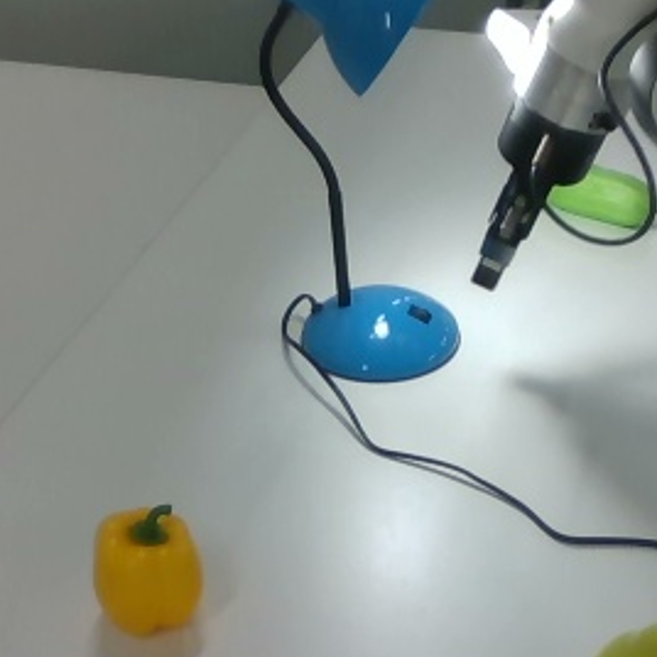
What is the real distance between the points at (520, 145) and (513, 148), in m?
0.008
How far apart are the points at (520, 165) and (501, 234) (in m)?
0.053
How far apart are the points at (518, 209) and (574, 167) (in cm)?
5.3
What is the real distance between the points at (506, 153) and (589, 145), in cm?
6.3
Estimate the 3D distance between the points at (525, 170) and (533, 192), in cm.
1.9
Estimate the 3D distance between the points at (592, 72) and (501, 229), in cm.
14.1
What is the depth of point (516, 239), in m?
1.138
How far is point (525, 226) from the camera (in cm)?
117.9
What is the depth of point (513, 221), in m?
1.142
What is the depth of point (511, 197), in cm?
114.0
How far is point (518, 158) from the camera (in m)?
1.126
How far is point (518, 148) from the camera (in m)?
1.122
